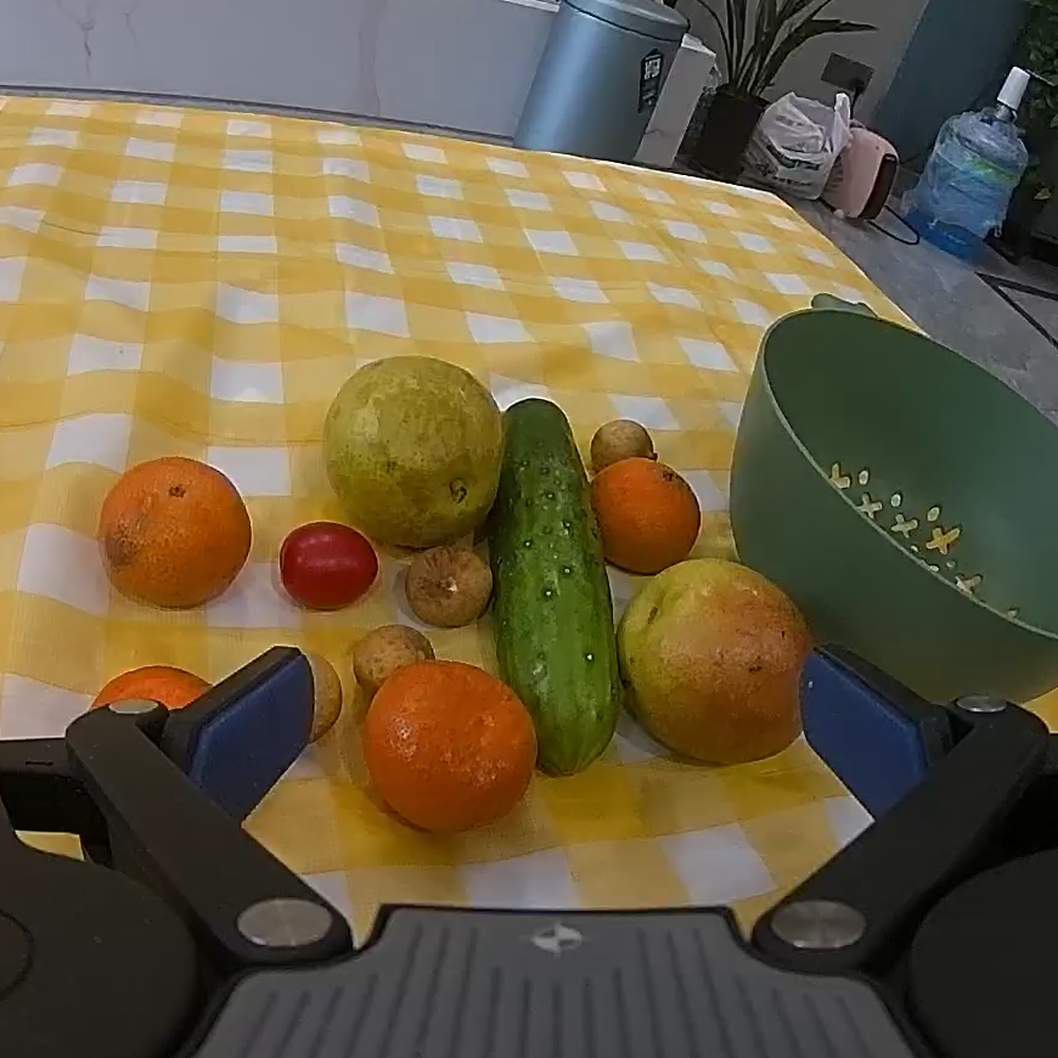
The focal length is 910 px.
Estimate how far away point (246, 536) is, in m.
0.27
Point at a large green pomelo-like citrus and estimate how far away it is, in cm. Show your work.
Pixel: (411, 451)
Edges: (412, 355), (412, 550)
Apparent size = 550 - 355 = 195 px
Physical size ~ 6.4 cm
Distance = focal length * physical size / apparent size = 910 * 6.4 / 195 = 29.9 cm
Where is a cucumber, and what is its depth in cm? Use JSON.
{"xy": [551, 585], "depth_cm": 27.8}
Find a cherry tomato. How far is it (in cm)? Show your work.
Pixel: (328, 564)
Edges: (277, 566), (378, 566)
Apparent size = 378 - 277 = 101 px
Physical size ~ 3.2 cm
Distance = focal length * physical size / apparent size = 910 * 3.2 / 101 = 28.8 cm
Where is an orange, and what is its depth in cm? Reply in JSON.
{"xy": [174, 532], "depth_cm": 24.7}
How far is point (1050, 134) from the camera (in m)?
2.37
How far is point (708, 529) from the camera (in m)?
0.38
